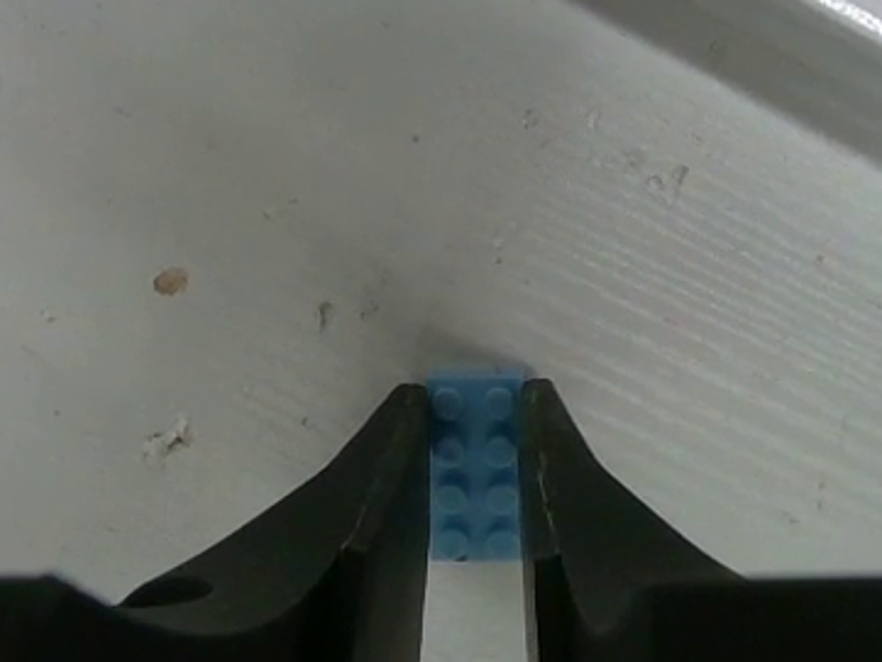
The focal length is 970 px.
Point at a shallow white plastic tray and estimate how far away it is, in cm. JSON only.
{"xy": [873, 28], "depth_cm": 9.4}
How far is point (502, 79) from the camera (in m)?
0.139
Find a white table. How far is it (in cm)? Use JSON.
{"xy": [20, 52], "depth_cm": 14.0}
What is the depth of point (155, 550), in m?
0.161
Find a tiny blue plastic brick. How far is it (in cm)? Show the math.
Position in the image: (477, 477)
Opposite edges: (475, 374), (475, 560)
Span in pixels = 560 - 374 = 186 px
True span ≈ 2.8 cm
Depth = focal length × true span / span in pixels = 970 × 2.8 / 186 = 14.6 cm
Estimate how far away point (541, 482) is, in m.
0.101
